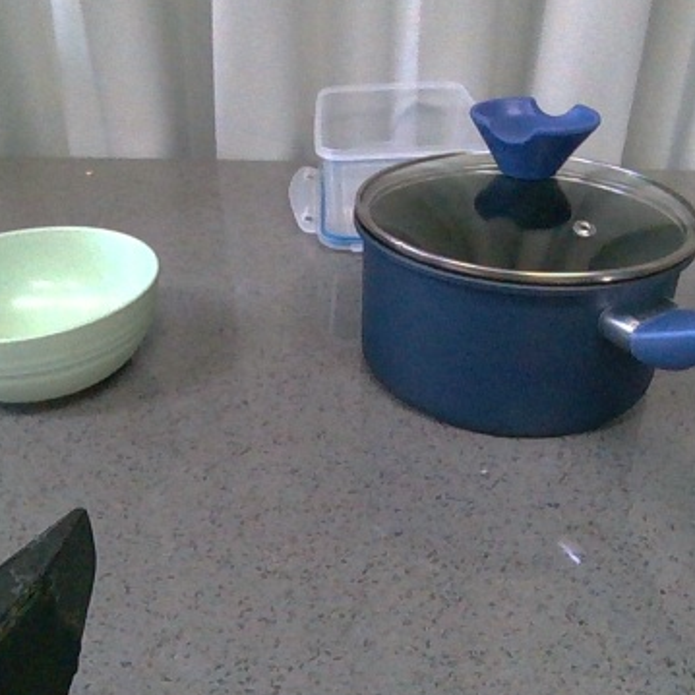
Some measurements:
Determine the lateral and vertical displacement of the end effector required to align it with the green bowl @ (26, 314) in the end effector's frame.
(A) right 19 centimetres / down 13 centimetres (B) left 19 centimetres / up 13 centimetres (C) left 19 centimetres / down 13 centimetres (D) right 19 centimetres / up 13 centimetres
(C) left 19 centimetres / down 13 centimetres
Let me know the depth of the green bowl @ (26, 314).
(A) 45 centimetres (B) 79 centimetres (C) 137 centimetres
(A) 45 centimetres
